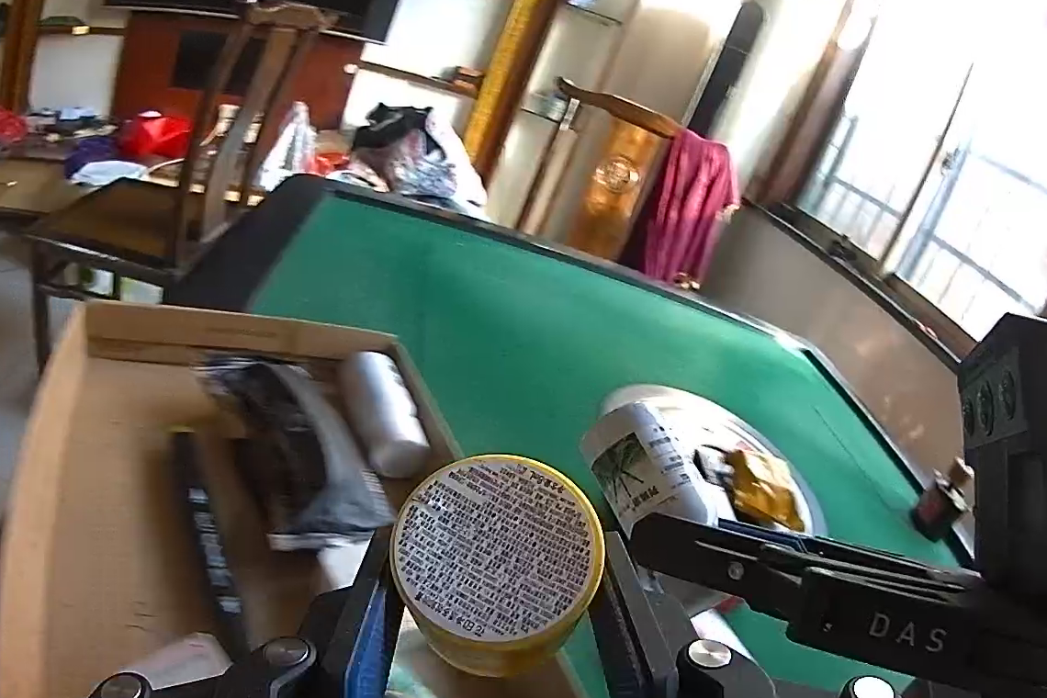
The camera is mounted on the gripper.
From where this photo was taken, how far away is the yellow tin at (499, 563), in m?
0.098 m
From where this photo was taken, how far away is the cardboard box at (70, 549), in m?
0.189 m
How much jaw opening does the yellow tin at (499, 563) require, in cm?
3.9 cm
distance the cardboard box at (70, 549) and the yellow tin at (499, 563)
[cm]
20.7 cm
